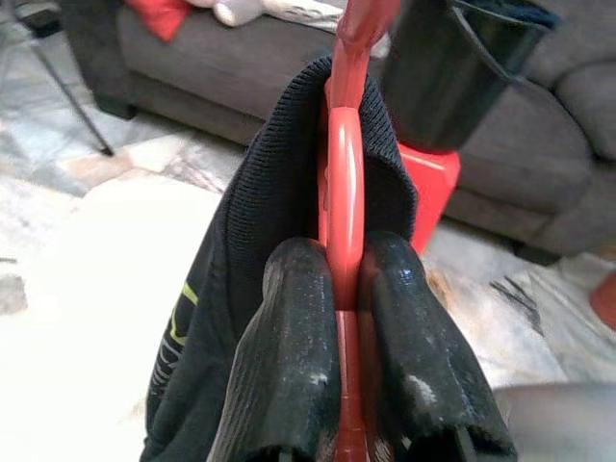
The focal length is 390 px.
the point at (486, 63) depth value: 683 mm.
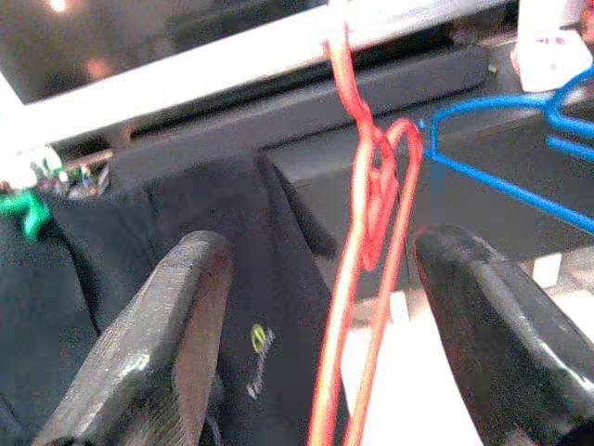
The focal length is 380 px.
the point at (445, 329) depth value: 84 mm.
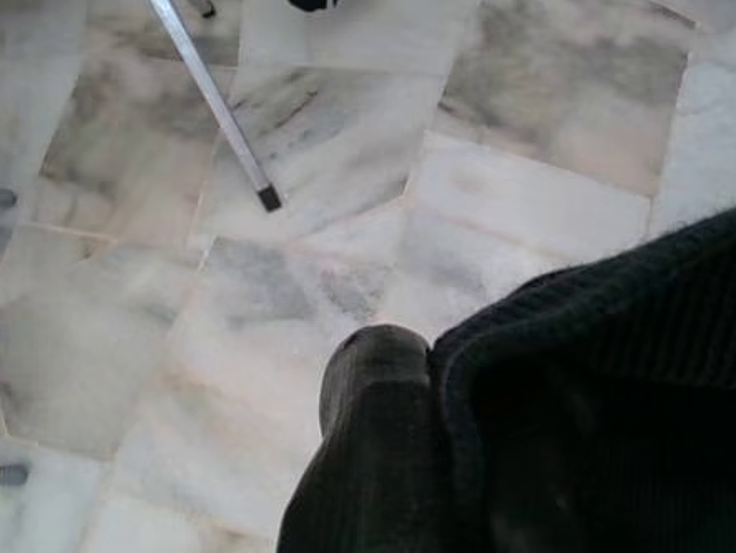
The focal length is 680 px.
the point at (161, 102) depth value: 1106 mm.
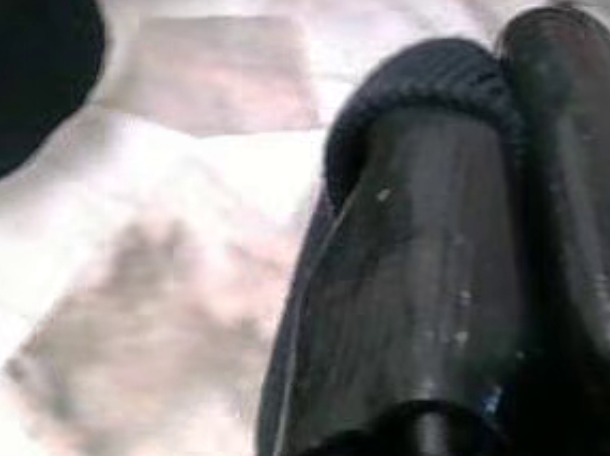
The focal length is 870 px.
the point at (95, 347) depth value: 944 mm.
